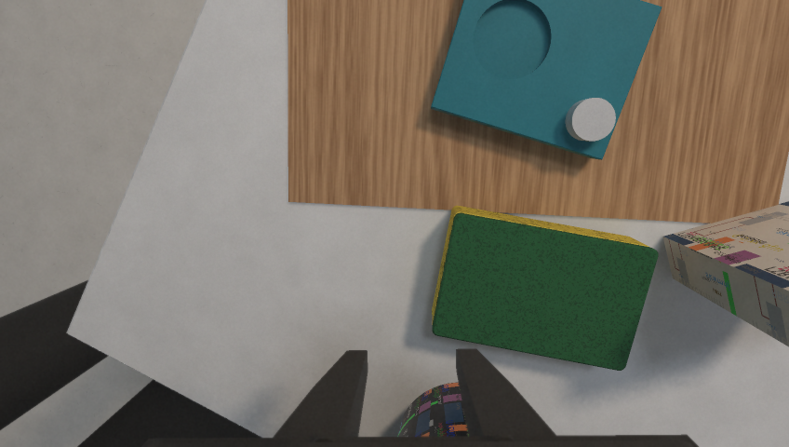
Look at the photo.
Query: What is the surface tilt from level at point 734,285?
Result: 90 deg
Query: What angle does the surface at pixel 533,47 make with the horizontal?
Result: 0 deg
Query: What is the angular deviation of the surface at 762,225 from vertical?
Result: 0 deg
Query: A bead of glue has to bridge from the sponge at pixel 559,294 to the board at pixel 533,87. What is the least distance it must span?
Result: 4.0 centimeters
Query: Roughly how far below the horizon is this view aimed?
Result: 78 deg
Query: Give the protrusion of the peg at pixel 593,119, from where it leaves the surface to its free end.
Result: 1.2 centimeters
